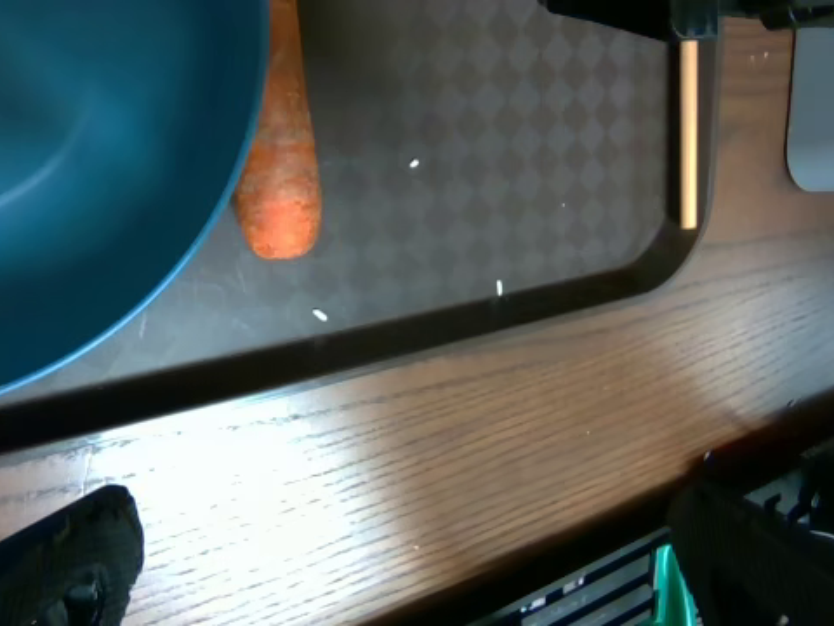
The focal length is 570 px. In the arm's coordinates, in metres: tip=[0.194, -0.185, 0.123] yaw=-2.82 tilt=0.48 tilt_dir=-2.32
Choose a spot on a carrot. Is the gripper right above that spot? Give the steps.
Carrot: at (280, 183)
Spot straight below the gripper: (253, 329)
Gap right in the image ≈ 0.005 m
Gap up in the image ≈ 0.054 m
Image right, in the arm's axes = (cos(yaw), sin(yaw)) = (cos(-2.82), sin(-2.82)) = (-0.949, -0.316)
Image up, in the arm's axes = (-sin(yaw), cos(yaw)) = (0.316, -0.949)
Move = gap right × image right + gap up × image up = 0.005 × (-0.949, -0.316) + 0.054 × (0.316, -0.949) = (0.012, -0.053) m
Target = tip + move = (0.194, -0.185) + (0.012, -0.053) = (0.206, -0.238) m
Length of the move = √(0.012² + (-0.053)²) = 0.054 m
Lined up (within 0.02 m)? 0.054 ≥ 0.02, so no
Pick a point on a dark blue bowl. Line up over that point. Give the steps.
Dark blue bowl: at (47, 115)
Spot straight below the gripper: (253, 329)
Gap right in the image ≈ -0.059 m
Gap up in the image ≈ 0.074 m
Image right, in the arm's axes = (cos(yaw), sin(yaw)) = (cos(-2.82), sin(-2.82)) = (-0.949, -0.316)
Image up, in the arm's axes = (-sin(yaw), cos(yaw)) = (0.316, -0.949)
Move = gap right × image right + gap up × image up = -0.059 × (-0.949, -0.316) + 0.074 × (0.316, -0.949) = (0.079, -0.052) m
Target = tip + move = (0.194, -0.185) + (0.079, -0.052) = (0.273, -0.237) m
Length of the move = √(0.079² + (-0.052)²) = 0.095 m
Already lined up (within 0.02 m)? 0.095 ≥ 0.02, so no
